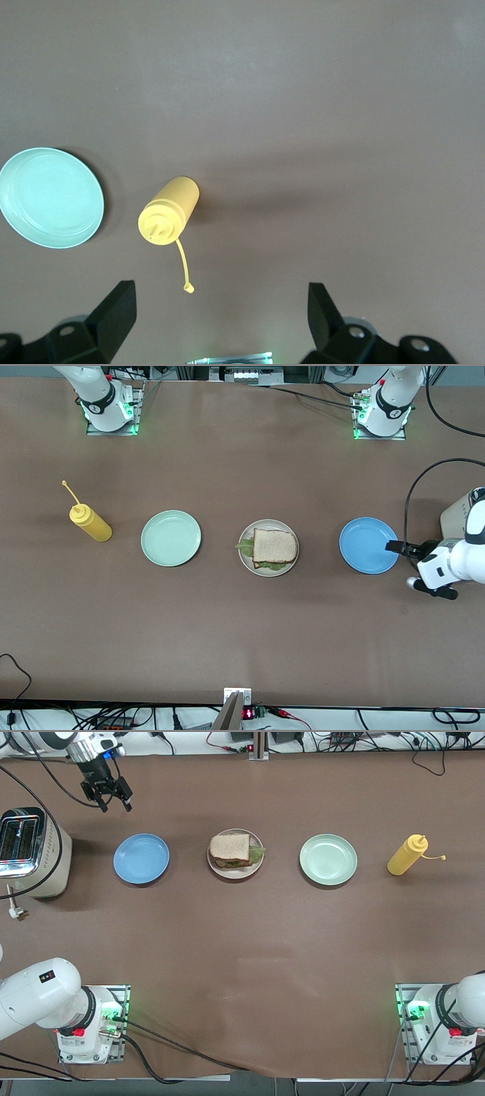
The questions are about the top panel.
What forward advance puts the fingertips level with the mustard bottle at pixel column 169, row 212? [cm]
24.6 cm
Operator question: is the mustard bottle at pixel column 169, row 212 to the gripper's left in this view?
yes
